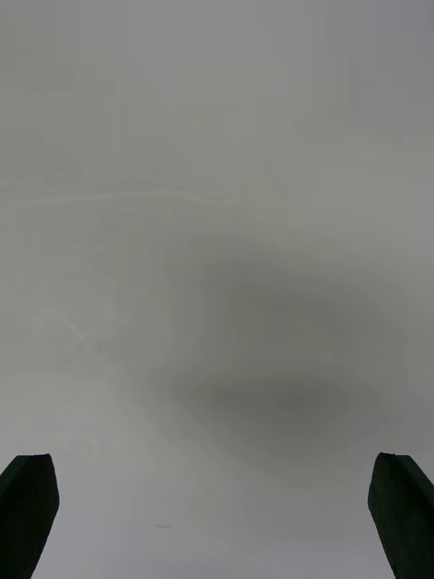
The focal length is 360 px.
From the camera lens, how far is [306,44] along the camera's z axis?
16.0 cm

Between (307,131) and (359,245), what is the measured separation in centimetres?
6.8

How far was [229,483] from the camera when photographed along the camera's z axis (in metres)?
0.277

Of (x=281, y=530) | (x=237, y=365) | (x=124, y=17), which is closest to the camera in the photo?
(x=124, y=17)

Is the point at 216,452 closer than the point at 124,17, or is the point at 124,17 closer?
the point at 124,17

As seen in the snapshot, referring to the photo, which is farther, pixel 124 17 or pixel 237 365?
pixel 237 365

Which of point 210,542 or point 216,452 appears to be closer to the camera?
point 216,452

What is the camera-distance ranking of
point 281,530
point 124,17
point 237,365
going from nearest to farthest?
1. point 124,17
2. point 237,365
3. point 281,530

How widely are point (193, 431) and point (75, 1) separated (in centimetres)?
25.4

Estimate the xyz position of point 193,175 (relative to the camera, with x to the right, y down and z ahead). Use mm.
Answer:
(-11, -59, 184)

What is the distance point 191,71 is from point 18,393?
0.228m

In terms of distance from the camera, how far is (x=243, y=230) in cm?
19.5

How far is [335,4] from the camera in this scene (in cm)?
15.4

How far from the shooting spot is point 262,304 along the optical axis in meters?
0.213

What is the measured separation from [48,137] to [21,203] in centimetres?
3.9

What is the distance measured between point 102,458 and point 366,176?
0.262 metres

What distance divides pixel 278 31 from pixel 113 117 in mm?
86

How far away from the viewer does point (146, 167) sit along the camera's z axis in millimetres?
183

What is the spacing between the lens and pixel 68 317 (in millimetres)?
219

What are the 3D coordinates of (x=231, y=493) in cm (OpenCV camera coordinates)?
(1.4, 16.3, 28.1)

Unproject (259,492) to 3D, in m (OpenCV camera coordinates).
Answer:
(0.035, 0.162, 0.280)

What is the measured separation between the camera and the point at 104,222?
195 millimetres

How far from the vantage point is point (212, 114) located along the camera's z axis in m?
0.172
